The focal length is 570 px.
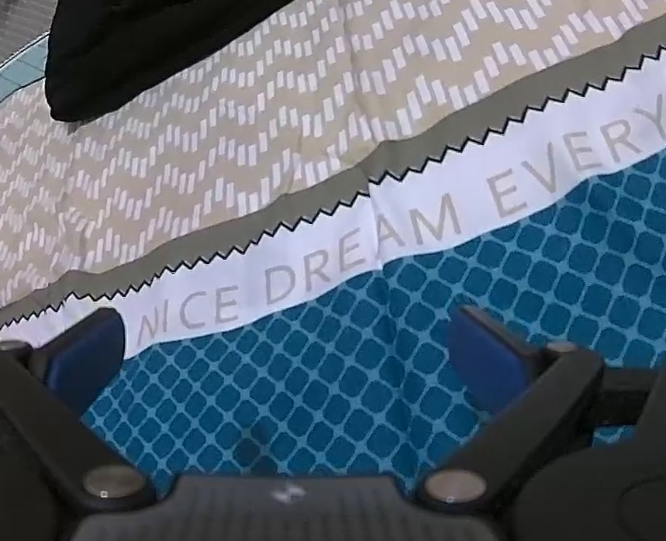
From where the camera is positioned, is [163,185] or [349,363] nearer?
[349,363]

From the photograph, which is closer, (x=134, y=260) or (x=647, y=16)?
(x=647, y=16)

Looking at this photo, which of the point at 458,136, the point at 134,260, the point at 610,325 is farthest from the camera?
the point at 134,260

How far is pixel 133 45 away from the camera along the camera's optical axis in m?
0.376

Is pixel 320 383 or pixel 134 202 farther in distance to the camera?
pixel 134 202

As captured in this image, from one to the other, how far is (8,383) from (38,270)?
30.7 cm

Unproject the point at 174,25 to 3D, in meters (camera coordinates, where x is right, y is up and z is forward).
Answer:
(-0.111, 0.170, 0.369)

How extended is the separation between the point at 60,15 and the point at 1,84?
16.3cm

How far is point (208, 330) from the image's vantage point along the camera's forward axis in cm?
26.0

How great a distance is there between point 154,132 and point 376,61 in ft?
0.524

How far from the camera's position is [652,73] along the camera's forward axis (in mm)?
205

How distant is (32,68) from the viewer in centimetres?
51.2

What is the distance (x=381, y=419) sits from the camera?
201 mm

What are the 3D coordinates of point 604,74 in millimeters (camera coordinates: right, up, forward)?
(117, 78, 216)

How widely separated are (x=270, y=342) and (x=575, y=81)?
0.169 m

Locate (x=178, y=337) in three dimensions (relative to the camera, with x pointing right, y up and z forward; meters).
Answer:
(-0.071, -0.032, 0.262)

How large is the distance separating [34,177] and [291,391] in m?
0.302

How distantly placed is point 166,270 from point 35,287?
0.378ft

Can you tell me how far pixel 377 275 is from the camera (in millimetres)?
228

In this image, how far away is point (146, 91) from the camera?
39.7 cm

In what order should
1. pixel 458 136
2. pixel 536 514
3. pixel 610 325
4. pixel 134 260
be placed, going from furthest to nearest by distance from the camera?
pixel 134 260 > pixel 458 136 > pixel 610 325 > pixel 536 514

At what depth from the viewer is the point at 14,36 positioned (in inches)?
22.99

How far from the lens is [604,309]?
0.185 m
